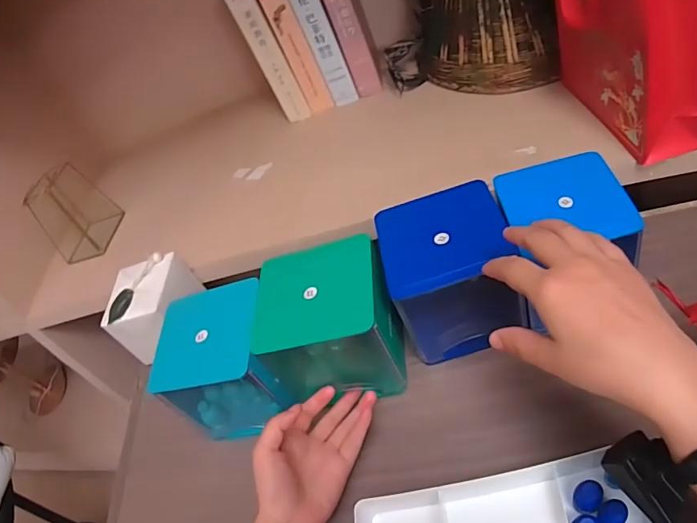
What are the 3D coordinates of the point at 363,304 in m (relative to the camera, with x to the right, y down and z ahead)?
(0.013, 0.038, 0.439)

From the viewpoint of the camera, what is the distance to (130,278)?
0.612 metres

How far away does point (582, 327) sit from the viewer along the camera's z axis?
25.6 centimetres

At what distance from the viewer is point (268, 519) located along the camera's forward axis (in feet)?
1.256

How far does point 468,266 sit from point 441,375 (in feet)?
0.436

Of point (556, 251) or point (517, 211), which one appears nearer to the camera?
point (556, 251)

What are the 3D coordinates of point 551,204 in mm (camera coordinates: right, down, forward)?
(189, -55, 436)

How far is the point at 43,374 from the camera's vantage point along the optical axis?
1369 millimetres

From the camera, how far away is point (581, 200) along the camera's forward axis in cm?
42.6

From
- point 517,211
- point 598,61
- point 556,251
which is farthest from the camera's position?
point 598,61

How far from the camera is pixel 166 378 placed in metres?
0.457

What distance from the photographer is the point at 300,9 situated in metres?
0.673

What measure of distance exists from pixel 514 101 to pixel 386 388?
0.436 m

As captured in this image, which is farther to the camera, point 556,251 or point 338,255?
point 338,255

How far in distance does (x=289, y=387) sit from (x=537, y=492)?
0.945 ft

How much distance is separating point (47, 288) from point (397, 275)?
0.685 m

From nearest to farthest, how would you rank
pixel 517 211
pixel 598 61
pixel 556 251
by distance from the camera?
pixel 556 251 < pixel 517 211 < pixel 598 61

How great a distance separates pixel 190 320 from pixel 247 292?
0.070 metres

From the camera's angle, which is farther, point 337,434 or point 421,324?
point 421,324

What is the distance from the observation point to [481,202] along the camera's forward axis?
1.541 ft

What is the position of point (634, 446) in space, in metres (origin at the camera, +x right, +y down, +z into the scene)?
(0.180, 0.113, 0.259)

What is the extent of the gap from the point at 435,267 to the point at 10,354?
129.0 centimetres

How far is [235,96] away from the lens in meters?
0.842
